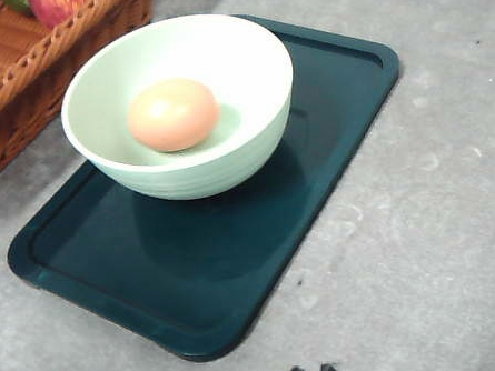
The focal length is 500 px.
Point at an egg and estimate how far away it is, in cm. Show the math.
Pixel: (174, 113)
Edge pixels: (129, 129), (216, 100)
Size in the image = sqrt((216 - 129)^2 + (129 - 100)^2) = 92 px
True size: about 5.8 cm
Depth = focal length * true size / size in the image = 500 * 5.8 / 92 = 31.5 cm
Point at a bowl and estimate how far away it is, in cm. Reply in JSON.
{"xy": [228, 52], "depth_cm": 32.7}
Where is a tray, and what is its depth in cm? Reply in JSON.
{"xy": [184, 273], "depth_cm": 29.1}
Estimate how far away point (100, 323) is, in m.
0.284
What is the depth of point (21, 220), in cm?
32.9
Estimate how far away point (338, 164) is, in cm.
32.0
